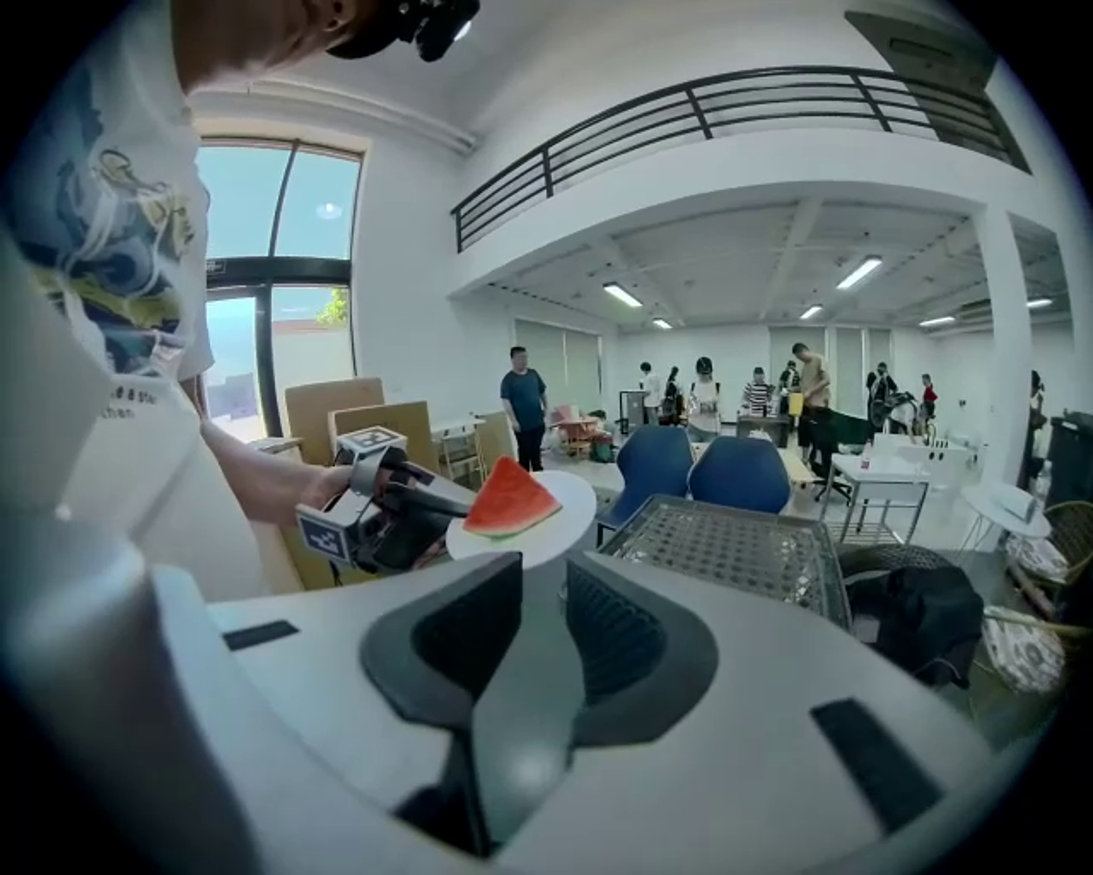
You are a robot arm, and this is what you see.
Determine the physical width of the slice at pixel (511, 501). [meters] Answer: Looks like 0.056 meters.
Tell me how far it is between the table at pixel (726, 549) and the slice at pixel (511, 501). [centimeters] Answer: Around 68.7 centimeters.
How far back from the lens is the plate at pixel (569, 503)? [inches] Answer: 9.6 inches from the camera.
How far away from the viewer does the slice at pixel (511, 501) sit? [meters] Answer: Depth: 0.224 meters.
